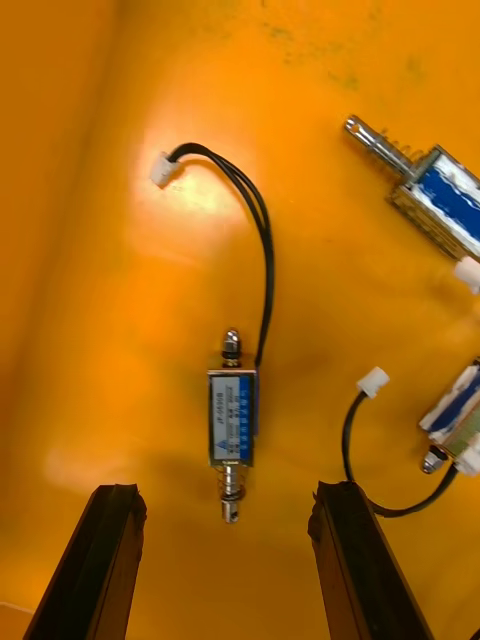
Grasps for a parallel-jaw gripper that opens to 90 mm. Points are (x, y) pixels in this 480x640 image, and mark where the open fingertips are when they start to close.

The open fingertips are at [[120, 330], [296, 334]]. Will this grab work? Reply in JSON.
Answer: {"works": false, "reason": "misses"}

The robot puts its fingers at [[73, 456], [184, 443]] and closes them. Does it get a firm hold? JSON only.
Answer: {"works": false, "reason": "misses"}

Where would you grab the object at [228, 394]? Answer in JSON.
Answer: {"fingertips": [[176, 447], [290, 446]]}

